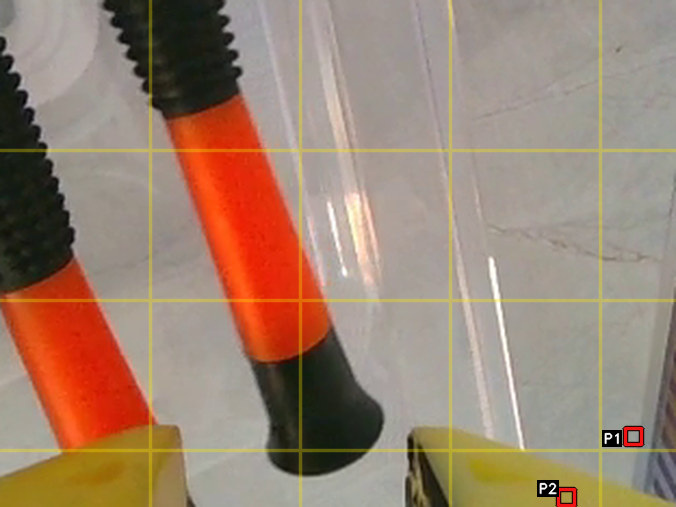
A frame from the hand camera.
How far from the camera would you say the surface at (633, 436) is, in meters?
0.333 m.

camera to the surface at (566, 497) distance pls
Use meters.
0.077 m.

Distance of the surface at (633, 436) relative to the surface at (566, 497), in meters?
0.275 m.

